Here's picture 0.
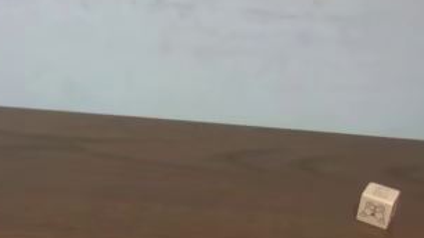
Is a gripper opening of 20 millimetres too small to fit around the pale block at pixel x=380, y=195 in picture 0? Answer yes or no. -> yes
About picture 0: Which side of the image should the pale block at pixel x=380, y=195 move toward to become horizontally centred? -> left
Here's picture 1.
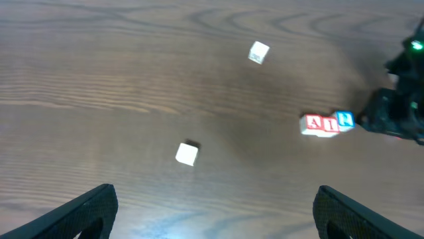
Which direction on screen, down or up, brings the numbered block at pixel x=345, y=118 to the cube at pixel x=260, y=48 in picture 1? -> up
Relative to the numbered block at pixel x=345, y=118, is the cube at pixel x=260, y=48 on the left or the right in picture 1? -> left
